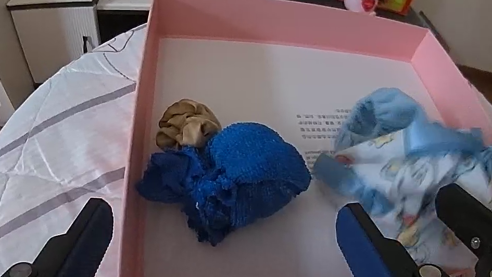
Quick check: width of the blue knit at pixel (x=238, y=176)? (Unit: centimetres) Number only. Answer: 5.0
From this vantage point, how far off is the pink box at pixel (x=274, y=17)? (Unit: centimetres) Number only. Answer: 29.8
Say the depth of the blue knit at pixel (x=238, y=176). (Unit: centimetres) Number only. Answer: 16.2
